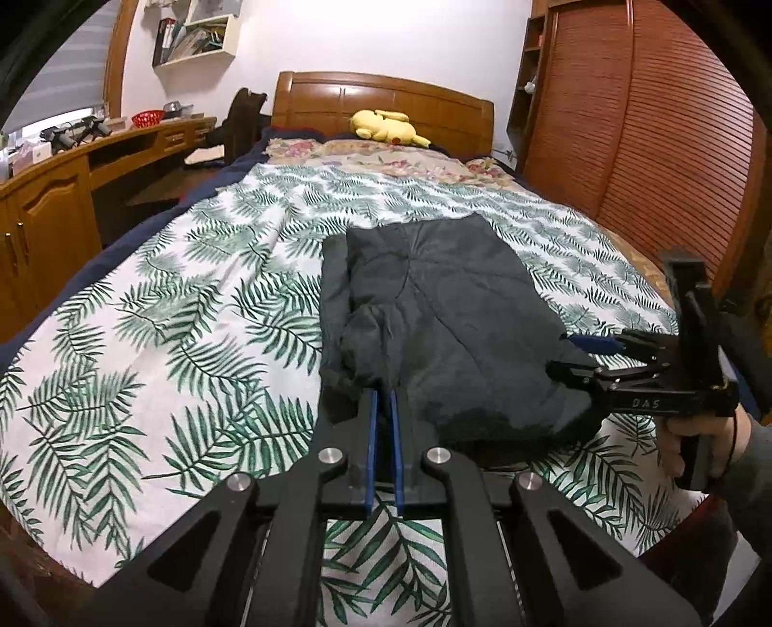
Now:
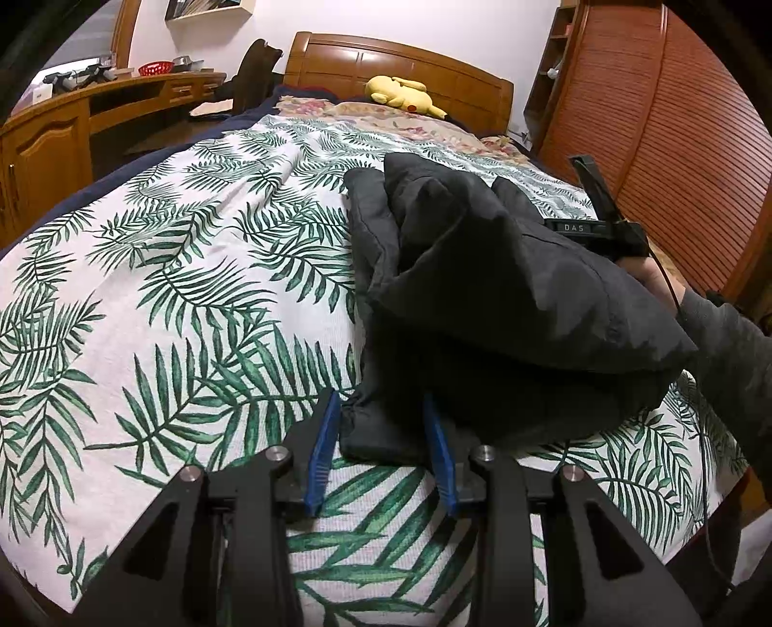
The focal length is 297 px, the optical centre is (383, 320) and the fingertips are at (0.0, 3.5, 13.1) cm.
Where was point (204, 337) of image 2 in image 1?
[219, 401]
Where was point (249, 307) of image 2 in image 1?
[248, 378]
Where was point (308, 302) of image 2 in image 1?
[292, 367]
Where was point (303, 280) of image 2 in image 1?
[289, 349]
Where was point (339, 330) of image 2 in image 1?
[314, 389]
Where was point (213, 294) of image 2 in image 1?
[222, 367]
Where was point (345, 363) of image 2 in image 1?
[316, 410]
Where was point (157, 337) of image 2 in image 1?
[185, 401]
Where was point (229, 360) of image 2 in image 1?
[237, 417]
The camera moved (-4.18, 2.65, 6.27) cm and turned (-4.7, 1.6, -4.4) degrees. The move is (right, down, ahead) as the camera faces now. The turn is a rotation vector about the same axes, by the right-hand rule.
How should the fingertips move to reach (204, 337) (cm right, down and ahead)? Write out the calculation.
In image 1: (219, 401)
Lens distortion: too large to triangulate
Depth ≈ 13.8 cm
Right of the camera ≈ -9.6 cm
Down from the camera ≈ 0.9 cm
From the fingertips = (right, down, depth) - fingertips = (-9.6, 0.9, 13.8) - (0.0, 3.5, 13.1) = (-9.6, -2.6, 0.7) cm
Between the fingers? no
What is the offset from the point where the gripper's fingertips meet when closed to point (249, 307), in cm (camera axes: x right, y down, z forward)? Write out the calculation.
In image 1: (248, 378)
Lens distortion: too large to triangulate
Depth ≈ 16.1 cm
Right of the camera ≈ -7.8 cm
Down from the camera ≈ -0.8 cm
From the fingertips = (right, down, depth) - fingertips = (-7.8, -0.8, 16.1) - (0.0, 3.5, 13.1) = (-7.8, -4.3, 3.0) cm
Between the fingers? no
